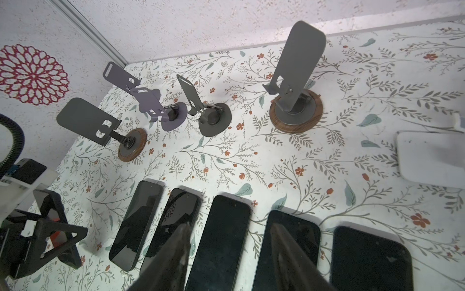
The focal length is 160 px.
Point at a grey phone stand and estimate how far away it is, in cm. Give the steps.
Location: (80, 116)
Edge pixels: (94, 141), (109, 115)
Apparent size = sqrt((109 - 94)^2 + (141 - 115)^2) = 30 px
Physical size ≈ 6.7 cm
Distance = focal length * physical size / apparent size = 160 * 6.7 / 30 = 35.7 cm
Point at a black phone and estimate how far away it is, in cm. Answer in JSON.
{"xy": [370, 261], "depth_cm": 18.4}
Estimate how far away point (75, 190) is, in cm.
45.4
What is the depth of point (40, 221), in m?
0.24
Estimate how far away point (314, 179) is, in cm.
24.9
